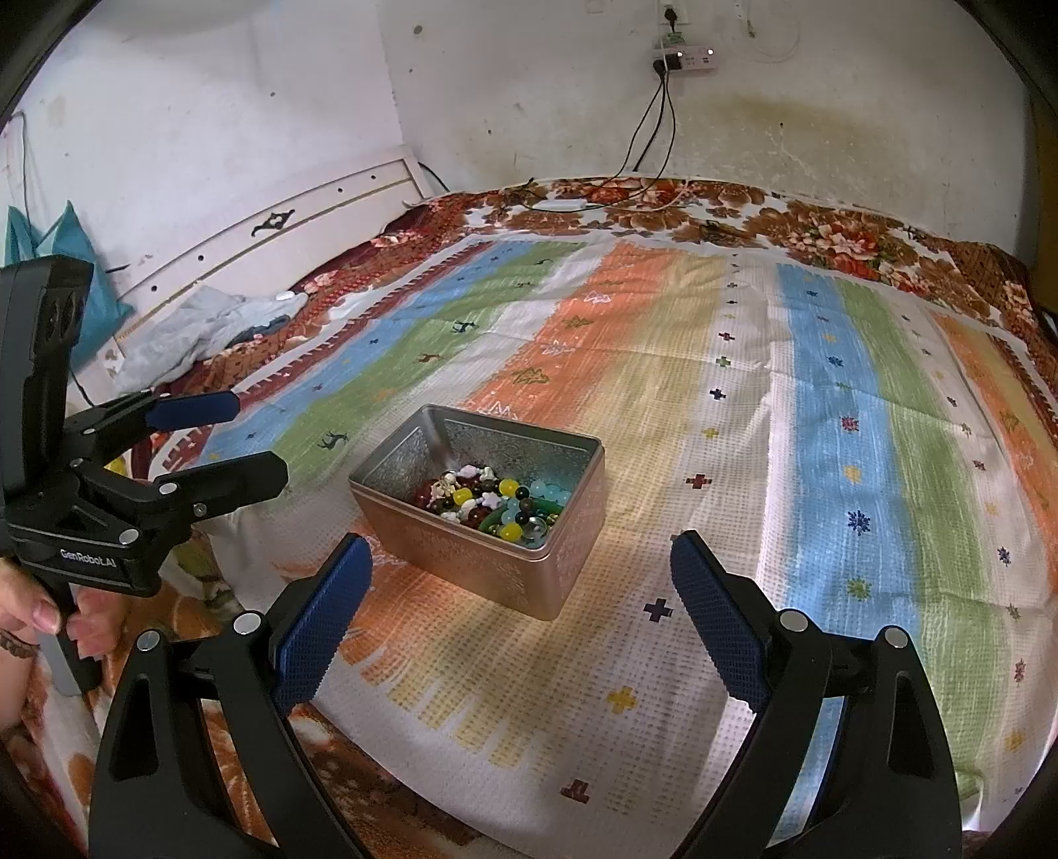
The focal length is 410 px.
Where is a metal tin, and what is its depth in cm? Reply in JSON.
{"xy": [438, 439], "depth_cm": 31.2}
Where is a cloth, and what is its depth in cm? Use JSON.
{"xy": [215, 320], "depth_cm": 63.9}
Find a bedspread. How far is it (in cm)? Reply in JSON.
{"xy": [854, 437], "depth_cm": 28.7}
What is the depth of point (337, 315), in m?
0.683
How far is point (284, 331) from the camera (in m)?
0.660
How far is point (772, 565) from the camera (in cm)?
21.6
